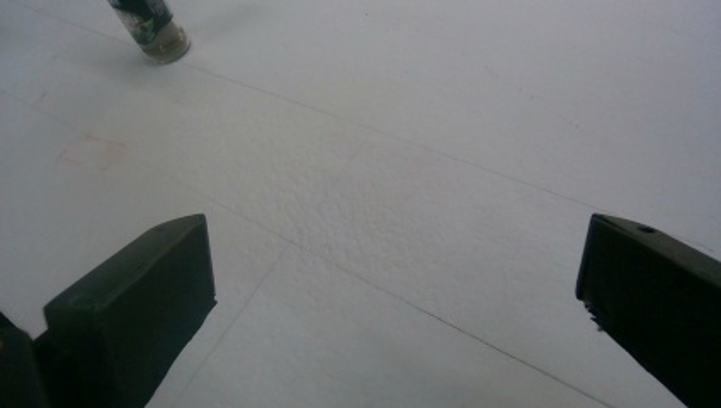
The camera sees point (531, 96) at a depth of 0.248 m.
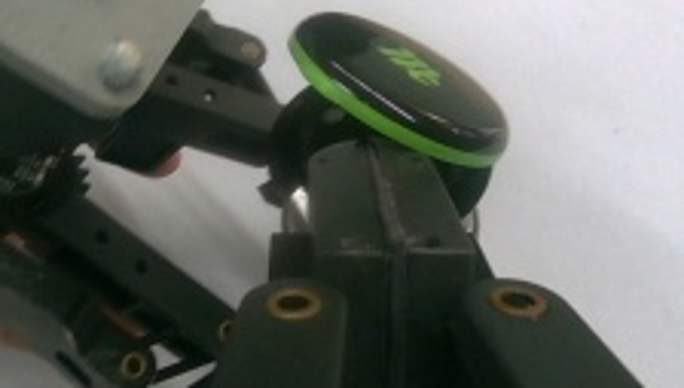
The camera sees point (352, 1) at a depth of 0.294 m.
